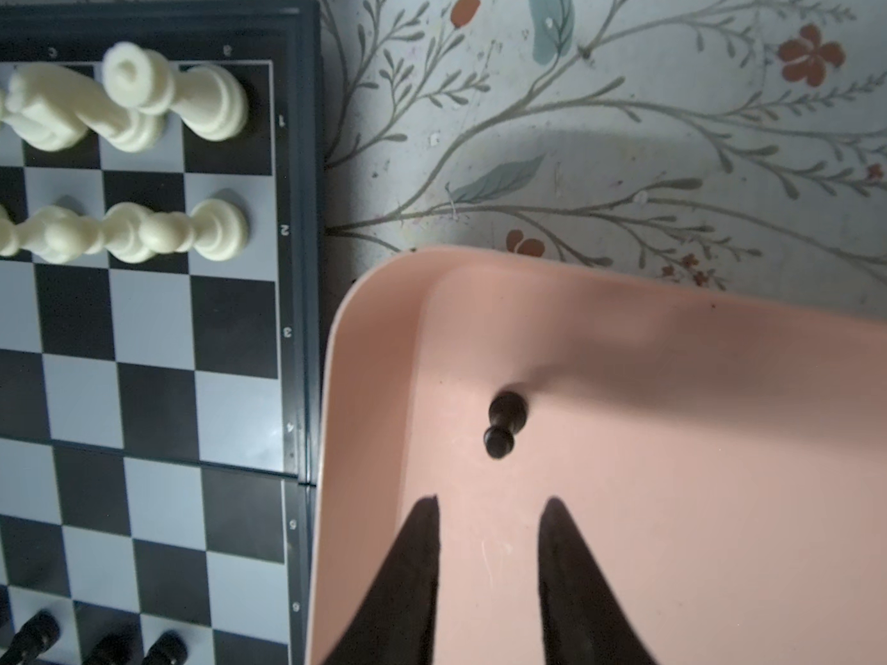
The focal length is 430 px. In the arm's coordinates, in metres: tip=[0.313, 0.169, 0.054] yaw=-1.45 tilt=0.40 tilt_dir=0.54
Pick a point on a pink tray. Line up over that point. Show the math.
Pink tray: pixel (843, 493)
Where the gripper would land: (498, 472)
Offset right in the picture ≈ 0.095 m
Offset up in the picture ≈ -0.011 m
Picture right, in the arm's axes = (cos(yaw), sin(yaw)) = (cos(-1.45), sin(-1.45)) = (0.121, -0.993)
Picture up, in the arm's axes = (-sin(yaw), cos(yaw)) = (0.993, 0.121)
Move = offset right × picture right + offset up × picture up = 0.095 × (0.121, -0.993) + (-0.011) × (0.993, 0.121) = (0.001, -0.096) m
Goal = tip + move = (0.313, 0.169) + (0.001, -0.096) = (0.314, 0.073) m
Distance to move = √(0.001² + (-0.096)²) = 0.096 m
Lined up before moving (within 0.02 m)? 0.096 ≥ 0.02, so no
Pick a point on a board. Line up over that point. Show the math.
Board: pixel (109, 392)
Where the gripper would land: (498, 472)
Offset right in the picture ≈ -0.123 m
Offset up in the picture ≈ 0.013 m
Picture right, in the arm's axes = (cos(yaw), sin(yaw)) = (cos(-1.45), sin(-1.45)) = (0.121, -0.993)
Picture up, in the arm's axes = (-sin(yaw), cos(yaw)) = (0.993, 0.121)
Move = offset right × picture right + offset up × picture up = -0.123 × (0.121, -0.993) + 0.013 × (0.993, 0.121) = (-0.002, 0.124) m
Goal = tip + move = (0.313, 0.169) + (-0.002, 0.124) = (0.311, 0.293) m
Distance to move = √((-0.002)² + 0.124²) = 0.124 m
Lined up before moving (within 0.02 m)? 0.124 ≥ 0.02, so no
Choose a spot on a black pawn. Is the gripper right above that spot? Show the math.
Black pawn: pixel (36, 635)
Where the gripper would land: (498, 472)
Offset right in the picture ≈ -0.162 m
Offset up in the picture ≈ -0.070 m
Picture right, in the arm's axes = (cos(yaw), sin(yaw)) = (cos(-1.45), sin(-1.45)) = (0.121, -0.993)
Picture up, in the arm's axes = (-sin(yaw), cos(yaw)) = (0.993, 0.121)
Move = offset right × picture right + offset up × picture up = -0.162 × (0.121, -0.993) + (-0.070) × (0.993, 0.121) = (-0.089, 0.152) m
Goal = tip + move = (0.313, 0.169) + (-0.089, 0.152) = (0.224, 0.321) m
Distance to move = √((-0.089)² + 0.152²) = 0.176 m
Lined up (within 0.02 m)? 0.176 ≥ 0.02, so no
